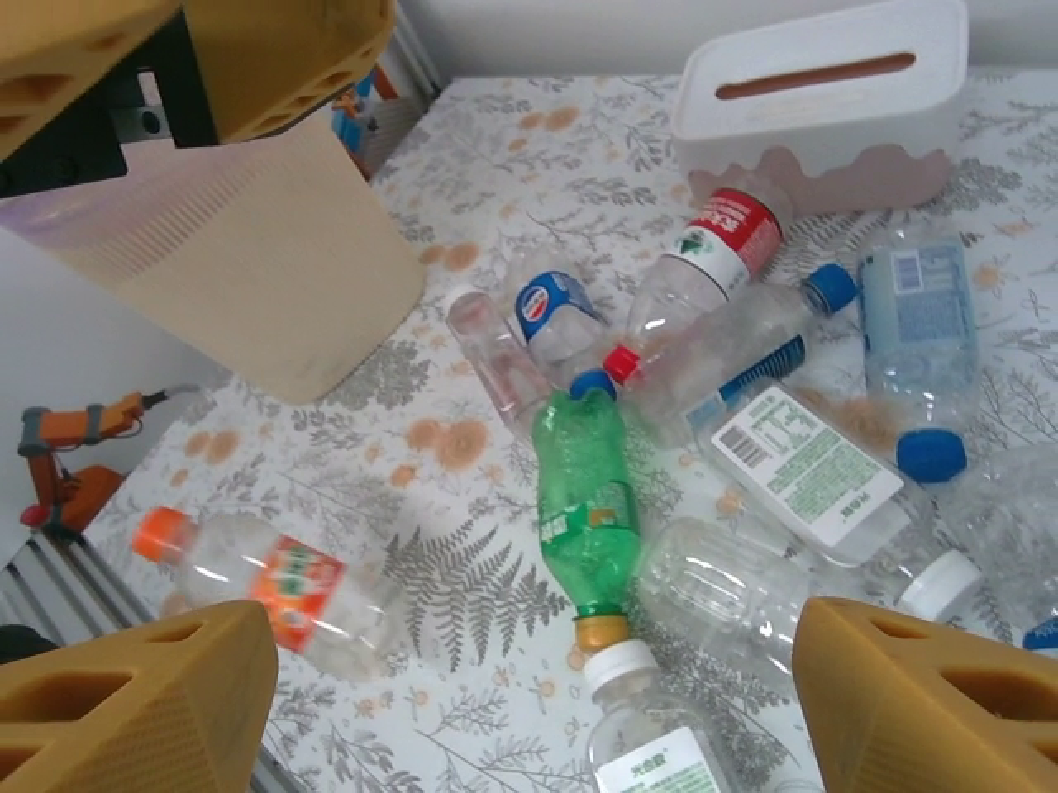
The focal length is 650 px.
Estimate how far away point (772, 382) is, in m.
0.398
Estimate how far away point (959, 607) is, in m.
0.309
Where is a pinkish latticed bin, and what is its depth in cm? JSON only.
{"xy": [215, 248], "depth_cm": 47.8}
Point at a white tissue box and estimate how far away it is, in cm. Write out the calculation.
Location: (827, 83)
Opposite edges: (671, 120), (961, 99)
Size in the image = sqrt((961 - 671)^2 + (120 - 99)^2) = 291 px
Real size ≈ 18.8 cm
Distance from the camera = focal length * real size / size in the image = 650 * 18.8 / 291 = 42.0 cm
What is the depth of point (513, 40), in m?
0.828
